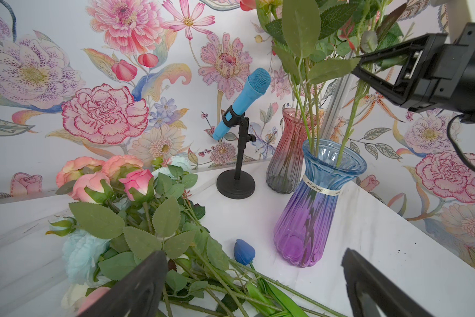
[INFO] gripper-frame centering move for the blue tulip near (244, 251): left by 20 millimetres, then down by 200 millimetres
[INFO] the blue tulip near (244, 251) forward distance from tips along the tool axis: 160 millimetres
